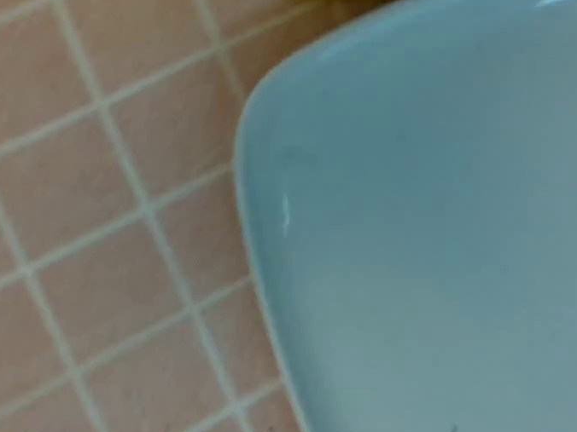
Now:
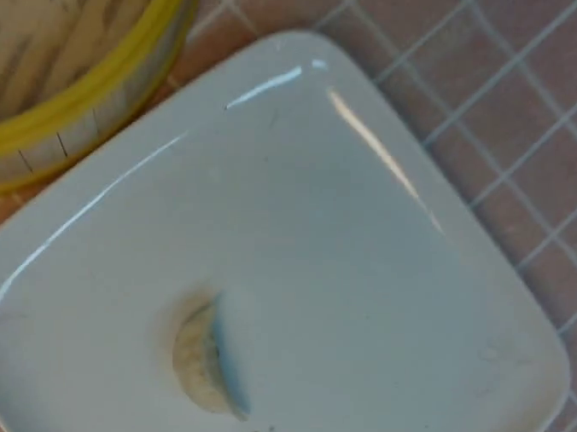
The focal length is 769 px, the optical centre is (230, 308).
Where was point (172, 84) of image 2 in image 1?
out of view
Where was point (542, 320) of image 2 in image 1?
out of view
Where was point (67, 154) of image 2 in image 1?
out of view
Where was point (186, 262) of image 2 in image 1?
[507, 159]
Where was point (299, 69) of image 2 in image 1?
out of view
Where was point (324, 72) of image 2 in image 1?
out of view
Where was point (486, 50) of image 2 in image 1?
out of view
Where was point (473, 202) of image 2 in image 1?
out of view
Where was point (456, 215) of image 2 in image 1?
out of view
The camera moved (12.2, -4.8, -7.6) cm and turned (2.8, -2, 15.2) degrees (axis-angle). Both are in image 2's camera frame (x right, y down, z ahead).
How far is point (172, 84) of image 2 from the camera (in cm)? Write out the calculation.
In image 1: out of view, so can't triangulate
Depth ≈ 38.5 cm
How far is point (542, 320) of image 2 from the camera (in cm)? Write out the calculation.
In image 1: out of view, so can't triangulate
Depth ≈ 37.7 cm
